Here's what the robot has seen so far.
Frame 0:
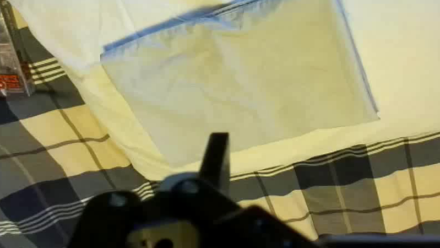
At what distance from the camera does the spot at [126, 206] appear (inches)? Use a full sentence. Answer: The scene depth at the spot at [126, 206] is 4.3 inches.
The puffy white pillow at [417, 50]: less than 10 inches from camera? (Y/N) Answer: N
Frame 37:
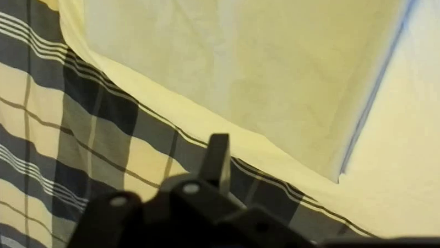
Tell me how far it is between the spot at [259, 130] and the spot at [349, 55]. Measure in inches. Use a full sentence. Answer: The actual distance between the spot at [259, 130] and the spot at [349, 55] is close to 5.9 inches.
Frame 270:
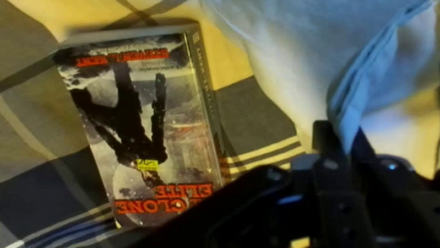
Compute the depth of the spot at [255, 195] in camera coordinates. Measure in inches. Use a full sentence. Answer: The spot at [255, 195] sits 4.4 inches from the camera.
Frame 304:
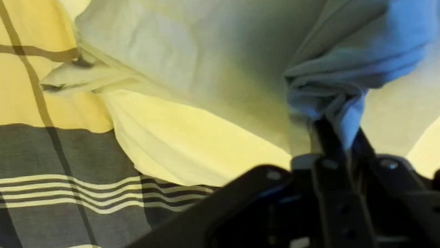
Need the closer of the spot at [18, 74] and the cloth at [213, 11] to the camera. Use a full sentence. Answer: Depth-wise, of the spot at [18, 74] and the cloth at [213, 11], the nearer is the cloth at [213, 11].
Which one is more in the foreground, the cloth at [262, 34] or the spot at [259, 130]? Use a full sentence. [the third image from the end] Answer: Of the cloth at [262, 34] and the spot at [259, 130], the camera is closer to the cloth at [262, 34].
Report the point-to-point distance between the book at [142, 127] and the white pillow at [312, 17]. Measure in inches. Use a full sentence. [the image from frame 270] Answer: The vector from the book at [142, 127] to the white pillow at [312, 17] has a length of 6.5 inches.
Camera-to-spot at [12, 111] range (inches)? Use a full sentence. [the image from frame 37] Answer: Seen from the camera, the spot at [12, 111] lies at a depth of 32.2 inches.
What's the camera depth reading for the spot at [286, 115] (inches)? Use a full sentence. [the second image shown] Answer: The spot at [286, 115] sits 17.3 inches from the camera.
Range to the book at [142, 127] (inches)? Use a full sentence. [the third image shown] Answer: Relative to the camera, the book at [142, 127] sits at a depth of 13.0 inches.
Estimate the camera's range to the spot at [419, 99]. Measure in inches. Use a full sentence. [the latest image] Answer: The photo places the spot at [419, 99] at a depth of 8.7 inches.
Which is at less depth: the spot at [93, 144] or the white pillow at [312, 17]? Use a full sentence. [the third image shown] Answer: Comparing the spot at [93, 144] with the white pillow at [312, 17], the nearer to the camera is the white pillow at [312, 17].
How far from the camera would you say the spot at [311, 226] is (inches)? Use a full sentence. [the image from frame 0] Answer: The depth of the spot at [311, 226] is 35.3 inches.
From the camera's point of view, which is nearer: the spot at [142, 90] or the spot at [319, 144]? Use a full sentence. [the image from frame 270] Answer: For the spot at [142, 90] versus the spot at [319, 144], closer to the camera is the spot at [319, 144].
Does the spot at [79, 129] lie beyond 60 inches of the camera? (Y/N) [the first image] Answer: N
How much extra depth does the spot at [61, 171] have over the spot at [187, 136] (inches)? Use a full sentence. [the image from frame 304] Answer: Compared with the spot at [187, 136], the spot at [61, 171] is farther from the lens by 5.3 inches.
